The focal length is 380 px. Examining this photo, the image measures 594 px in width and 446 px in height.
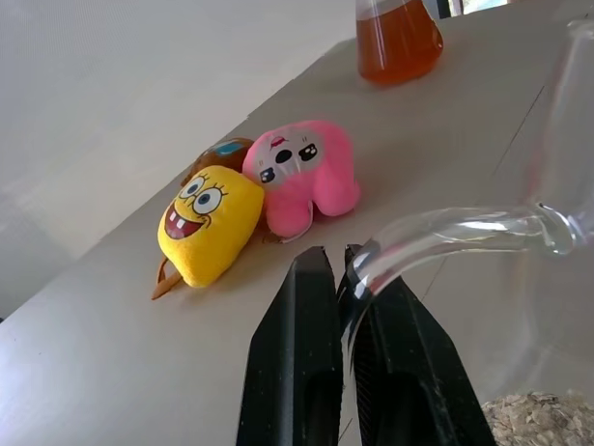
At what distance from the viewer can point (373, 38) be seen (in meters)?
0.431

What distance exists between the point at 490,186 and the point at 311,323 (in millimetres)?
214

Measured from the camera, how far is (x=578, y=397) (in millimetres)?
134

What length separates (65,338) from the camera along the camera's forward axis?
32.8cm

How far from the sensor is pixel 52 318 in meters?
0.366

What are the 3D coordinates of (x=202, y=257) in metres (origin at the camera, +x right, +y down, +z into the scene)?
(-0.069, 0.025, 0.278)

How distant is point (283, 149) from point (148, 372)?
18.7 centimetres

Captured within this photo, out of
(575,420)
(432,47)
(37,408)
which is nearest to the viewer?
(575,420)

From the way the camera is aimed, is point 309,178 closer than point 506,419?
No

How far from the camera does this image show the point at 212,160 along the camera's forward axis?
34.7 cm

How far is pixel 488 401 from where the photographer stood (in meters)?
0.143

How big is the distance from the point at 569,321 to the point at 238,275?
0.206 metres

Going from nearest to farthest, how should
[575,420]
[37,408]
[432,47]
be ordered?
1. [575,420]
2. [37,408]
3. [432,47]

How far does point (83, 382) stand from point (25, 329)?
151mm

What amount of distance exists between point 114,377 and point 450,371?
0.873 feet

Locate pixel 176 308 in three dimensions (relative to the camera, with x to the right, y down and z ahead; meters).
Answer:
(-0.093, 0.066, 0.291)

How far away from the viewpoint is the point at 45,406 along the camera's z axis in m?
0.269

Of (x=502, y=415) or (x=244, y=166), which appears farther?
(x=244, y=166)

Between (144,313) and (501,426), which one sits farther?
(144,313)

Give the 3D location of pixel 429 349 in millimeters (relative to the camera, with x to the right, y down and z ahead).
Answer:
(22, 22, 64)

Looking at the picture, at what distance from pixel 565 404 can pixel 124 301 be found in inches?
12.46

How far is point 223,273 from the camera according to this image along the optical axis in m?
0.299

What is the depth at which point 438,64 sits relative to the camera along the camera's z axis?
44.2 centimetres
